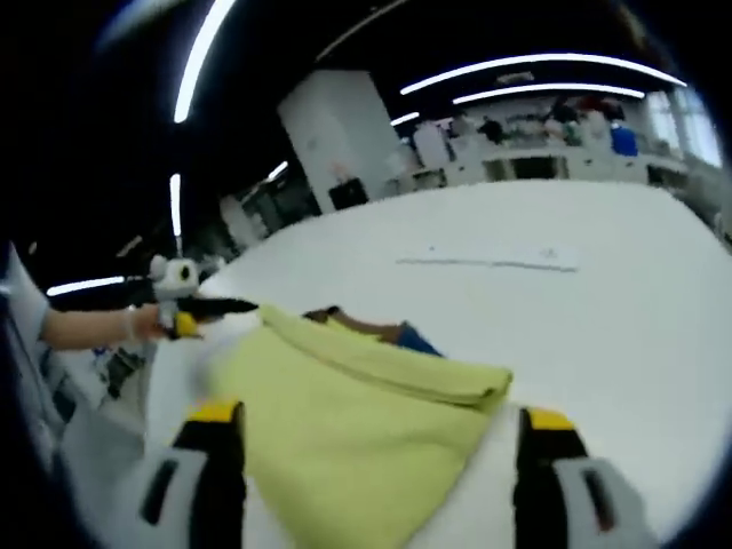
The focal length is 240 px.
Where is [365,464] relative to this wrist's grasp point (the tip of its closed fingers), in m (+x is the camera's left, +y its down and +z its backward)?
(0.019, 0.062, -0.008)

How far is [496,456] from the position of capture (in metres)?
0.114

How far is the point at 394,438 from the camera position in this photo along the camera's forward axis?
149mm

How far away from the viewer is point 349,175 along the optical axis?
253.8 centimetres

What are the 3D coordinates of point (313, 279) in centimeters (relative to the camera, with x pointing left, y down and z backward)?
(13.4, -3.2, -49.6)

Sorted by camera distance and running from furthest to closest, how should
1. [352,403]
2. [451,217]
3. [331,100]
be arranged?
[331,100] → [451,217] → [352,403]

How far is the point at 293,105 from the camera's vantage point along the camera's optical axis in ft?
7.433

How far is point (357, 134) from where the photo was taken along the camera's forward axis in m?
2.375

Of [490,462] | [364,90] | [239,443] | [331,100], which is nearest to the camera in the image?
[239,443]

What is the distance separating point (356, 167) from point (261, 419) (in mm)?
2735

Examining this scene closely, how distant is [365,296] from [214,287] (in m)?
0.941

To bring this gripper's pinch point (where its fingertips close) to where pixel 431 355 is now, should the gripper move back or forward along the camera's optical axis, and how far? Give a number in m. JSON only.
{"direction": "forward", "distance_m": 0.077}

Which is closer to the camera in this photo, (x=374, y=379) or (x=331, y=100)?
(x=374, y=379)

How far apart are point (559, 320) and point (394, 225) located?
51.2cm

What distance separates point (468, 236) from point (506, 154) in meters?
2.140

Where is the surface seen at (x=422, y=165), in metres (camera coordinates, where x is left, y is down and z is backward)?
(-0.495, -1.413, -2.311)

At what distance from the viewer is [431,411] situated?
0.156 m

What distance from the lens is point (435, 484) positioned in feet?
0.358

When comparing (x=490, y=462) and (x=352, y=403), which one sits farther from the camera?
(x=352, y=403)

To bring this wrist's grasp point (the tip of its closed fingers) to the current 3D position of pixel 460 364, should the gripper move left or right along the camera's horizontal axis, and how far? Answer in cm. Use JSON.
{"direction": "right", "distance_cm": 5.0}

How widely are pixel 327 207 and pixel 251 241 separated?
3.508m

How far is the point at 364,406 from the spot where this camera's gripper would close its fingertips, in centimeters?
7.0

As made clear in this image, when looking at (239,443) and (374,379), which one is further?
(374,379)

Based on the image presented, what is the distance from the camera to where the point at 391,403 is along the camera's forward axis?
17.8 centimetres

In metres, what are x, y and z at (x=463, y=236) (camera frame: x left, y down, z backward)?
(-0.161, -0.109, -0.417)

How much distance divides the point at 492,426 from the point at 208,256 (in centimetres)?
625.3

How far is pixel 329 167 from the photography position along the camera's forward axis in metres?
2.605
